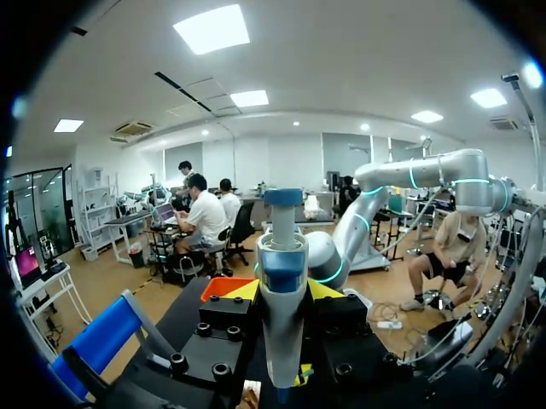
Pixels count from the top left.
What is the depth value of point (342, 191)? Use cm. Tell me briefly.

Seen from the camera, point (342, 191) lies at a depth of 419 centimeters.

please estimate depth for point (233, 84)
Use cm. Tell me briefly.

The depth of point (233, 84) is 208 centimeters.

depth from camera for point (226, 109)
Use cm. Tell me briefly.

From the lens, point (226, 109) is about 303 centimeters away.

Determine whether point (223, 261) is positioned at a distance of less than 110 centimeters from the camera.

no

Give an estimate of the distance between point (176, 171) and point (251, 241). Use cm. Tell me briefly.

Taking depth into account, point (176, 171) and point (251, 241) are 400 centimeters apart.

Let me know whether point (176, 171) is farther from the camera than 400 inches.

no

